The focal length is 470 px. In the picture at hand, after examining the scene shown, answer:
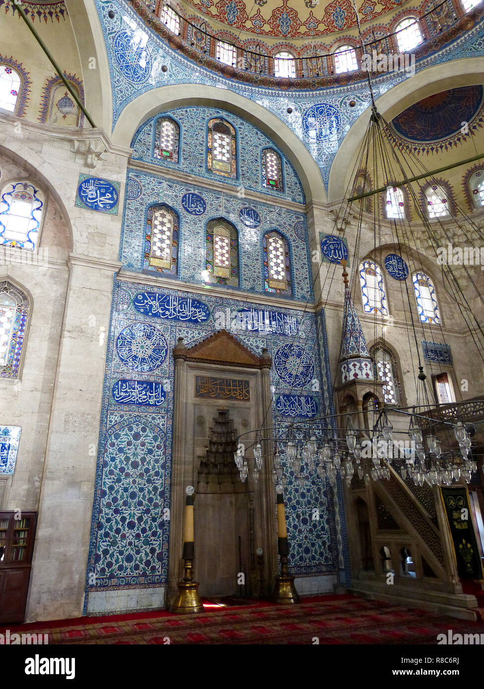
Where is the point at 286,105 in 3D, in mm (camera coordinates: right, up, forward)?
(927, 4958, 9648)

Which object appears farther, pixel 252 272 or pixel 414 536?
pixel 252 272

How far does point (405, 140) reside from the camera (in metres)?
10.2

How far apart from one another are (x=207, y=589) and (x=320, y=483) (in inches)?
87.8

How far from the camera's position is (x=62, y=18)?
7594 mm

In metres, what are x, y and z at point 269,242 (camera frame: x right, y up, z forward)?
(0.51, 1.87, 8.53)

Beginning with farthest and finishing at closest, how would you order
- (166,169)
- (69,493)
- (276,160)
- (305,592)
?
(276,160) > (166,169) > (305,592) > (69,493)

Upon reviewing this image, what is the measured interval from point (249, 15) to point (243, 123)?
2.86 metres

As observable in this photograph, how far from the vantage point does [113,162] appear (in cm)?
731

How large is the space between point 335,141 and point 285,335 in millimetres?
4494

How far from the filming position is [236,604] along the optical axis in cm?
577

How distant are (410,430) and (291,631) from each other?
2.14 metres

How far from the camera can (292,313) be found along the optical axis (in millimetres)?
8055

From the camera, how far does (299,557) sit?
6.60m

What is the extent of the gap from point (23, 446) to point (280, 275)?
16.3ft

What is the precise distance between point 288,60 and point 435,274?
5636mm

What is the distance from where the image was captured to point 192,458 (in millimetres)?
6383

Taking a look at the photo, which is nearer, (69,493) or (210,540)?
(69,493)

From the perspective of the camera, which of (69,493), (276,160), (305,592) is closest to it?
(69,493)

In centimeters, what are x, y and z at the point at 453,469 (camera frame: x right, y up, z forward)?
(223, -132, 489)

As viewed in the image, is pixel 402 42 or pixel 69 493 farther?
pixel 402 42

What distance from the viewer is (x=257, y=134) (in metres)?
9.37
